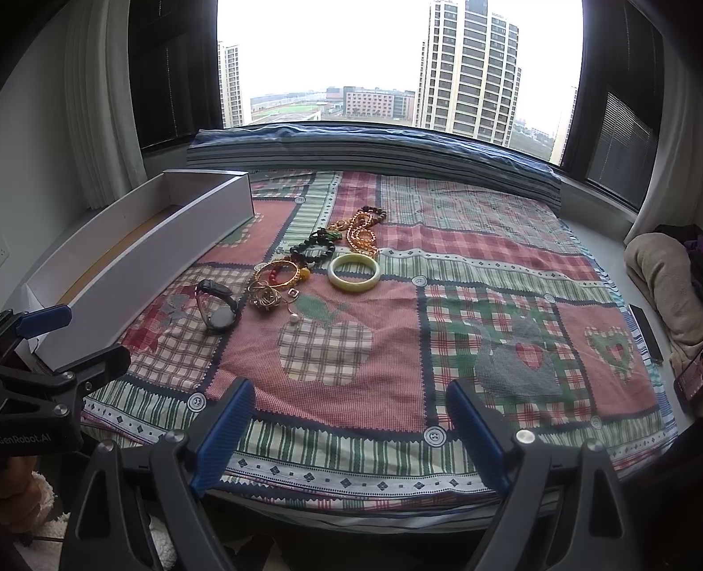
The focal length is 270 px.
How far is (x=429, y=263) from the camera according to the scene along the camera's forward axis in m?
0.433

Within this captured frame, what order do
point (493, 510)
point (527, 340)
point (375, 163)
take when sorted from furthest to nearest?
1. point (375, 163)
2. point (527, 340)
3. point (493, 510)

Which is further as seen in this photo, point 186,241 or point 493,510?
point 186,241

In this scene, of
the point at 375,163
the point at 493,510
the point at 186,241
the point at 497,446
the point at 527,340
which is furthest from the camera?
the point at 375,163

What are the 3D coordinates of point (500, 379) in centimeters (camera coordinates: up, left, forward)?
(-10.9, -17.8, 27.5)

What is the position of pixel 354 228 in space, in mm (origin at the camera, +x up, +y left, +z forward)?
(108, -6, 506)

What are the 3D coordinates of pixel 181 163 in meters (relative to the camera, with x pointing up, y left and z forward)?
(0.436, 0.586, 0.745)

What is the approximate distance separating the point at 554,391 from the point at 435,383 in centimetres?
16.8

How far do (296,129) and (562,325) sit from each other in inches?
31.90

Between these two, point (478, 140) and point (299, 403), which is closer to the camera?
point (299, 403)

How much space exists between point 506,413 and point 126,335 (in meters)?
0.520

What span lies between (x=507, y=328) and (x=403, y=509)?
0.277 meters

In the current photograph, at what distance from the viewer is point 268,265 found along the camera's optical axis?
0.412 meters

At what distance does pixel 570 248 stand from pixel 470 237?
310mm

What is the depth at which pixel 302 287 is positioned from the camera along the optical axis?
38.8 centimetres

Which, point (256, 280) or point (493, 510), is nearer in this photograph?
point (493, 510)

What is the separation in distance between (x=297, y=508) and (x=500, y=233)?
0.598m

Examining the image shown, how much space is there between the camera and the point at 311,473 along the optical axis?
0.654 ft

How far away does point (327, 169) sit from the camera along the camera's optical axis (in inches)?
28.58

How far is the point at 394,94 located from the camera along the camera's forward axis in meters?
0.710

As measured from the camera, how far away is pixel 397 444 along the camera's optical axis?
0.225 metres

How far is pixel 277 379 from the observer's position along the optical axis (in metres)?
0.276

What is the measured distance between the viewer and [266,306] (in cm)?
34.3
